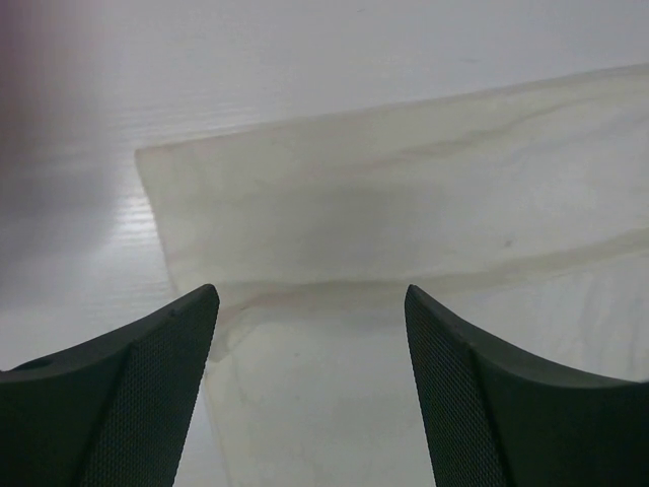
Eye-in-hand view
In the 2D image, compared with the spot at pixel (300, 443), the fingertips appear higher.
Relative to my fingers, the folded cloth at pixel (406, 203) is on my right.
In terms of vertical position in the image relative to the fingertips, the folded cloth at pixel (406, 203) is further up.
